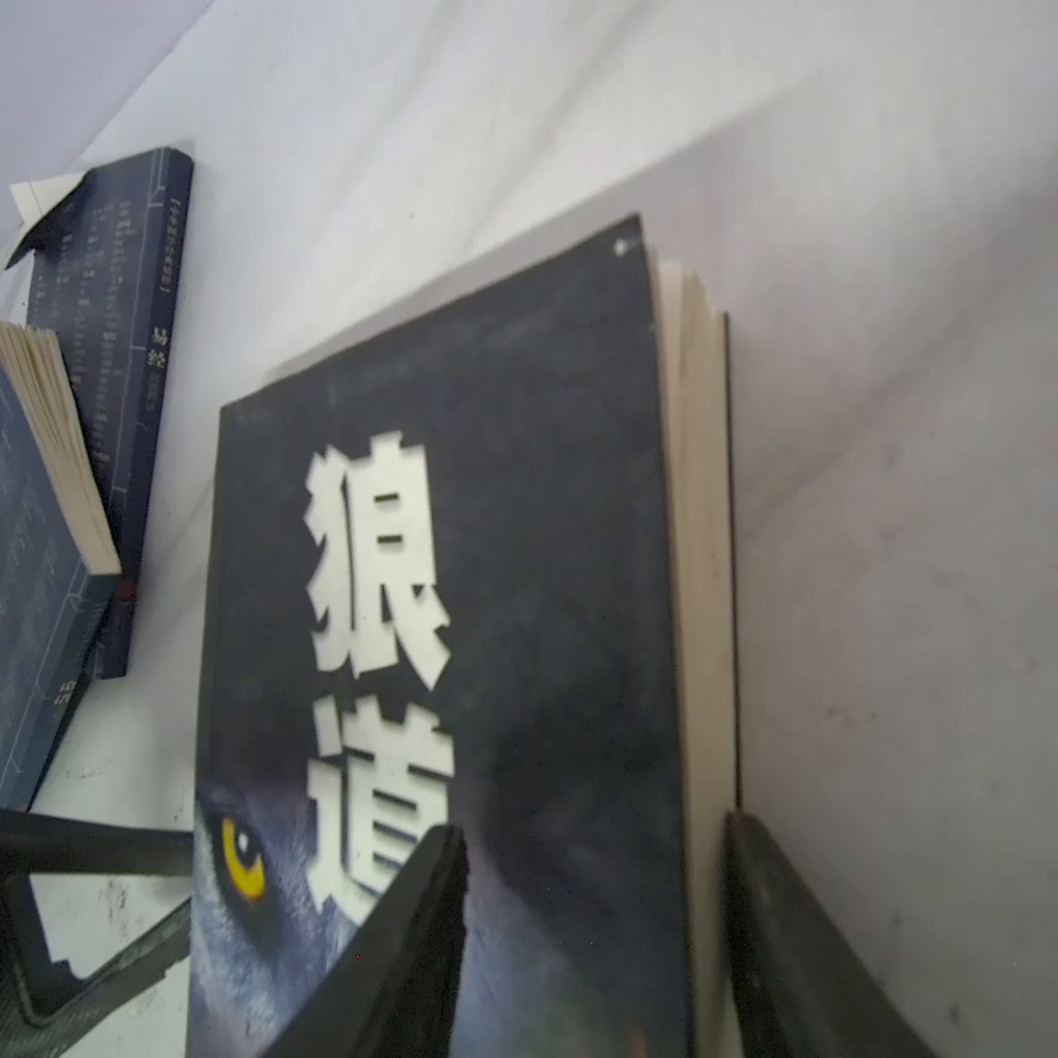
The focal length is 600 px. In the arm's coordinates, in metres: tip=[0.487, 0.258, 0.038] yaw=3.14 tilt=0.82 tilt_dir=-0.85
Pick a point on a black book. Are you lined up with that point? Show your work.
Black book: at (111, 240)
Spot straight below the gripper: (580, 853)
Offset right in the image ≈ -0.219 m
Offset up in the image ≈ 0.166 m
Image right, in the arm's axes = (cos(yaw), sin(yaw)) = (cos(3.14), sin(3.14)) = (-1.000, 0.002)
Image up, in the arm's axes = (-sin(yaw), cos(yaw)) = (-0.002, -1.000)
Move = offset right × image right + offset up × image up = -0.219 × (-1.000, 0.002) + 0.166 × (-0.002, -1.000) = (0.219, -0.166) m
Target = tip + move = (0.487, 0.258) + (0.219, -0.166) = (0.706, 0.092) m
Distance to move = √(0.219² + (-0.166)²) = 0.275 m
Lined up (within 0.02 m)? 0.275 ≥ 0.02, so no
